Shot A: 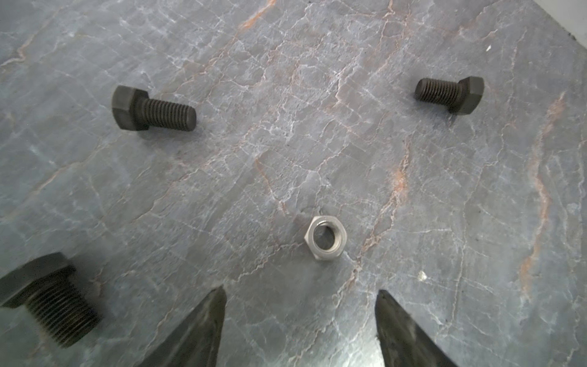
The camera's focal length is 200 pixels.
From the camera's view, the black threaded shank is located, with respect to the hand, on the left.
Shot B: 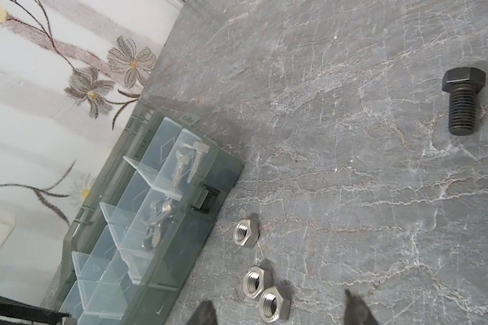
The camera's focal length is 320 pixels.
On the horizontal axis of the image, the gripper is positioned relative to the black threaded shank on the left.
